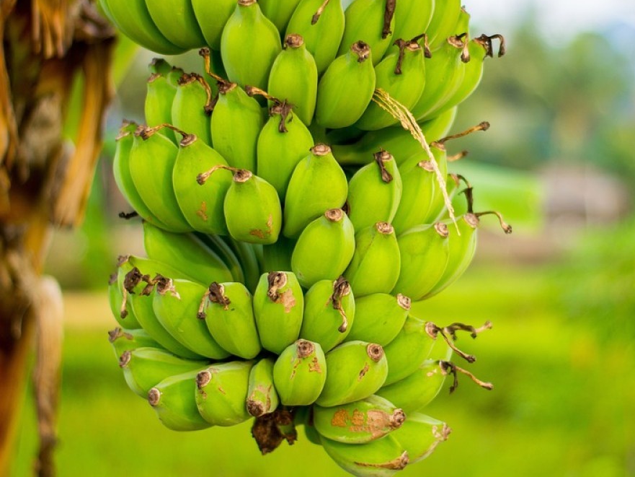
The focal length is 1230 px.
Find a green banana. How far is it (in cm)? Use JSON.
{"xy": [235, 122], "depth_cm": 89.4}
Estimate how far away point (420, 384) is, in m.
0.936
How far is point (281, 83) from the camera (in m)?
0.892
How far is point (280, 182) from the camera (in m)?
0.904
